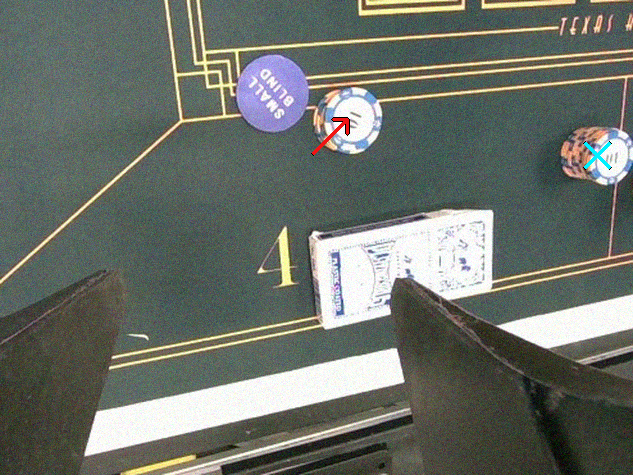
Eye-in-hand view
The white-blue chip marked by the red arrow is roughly 4 cm across.
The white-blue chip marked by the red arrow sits 32 cm from the camera.
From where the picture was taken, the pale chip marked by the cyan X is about 36 cm away.
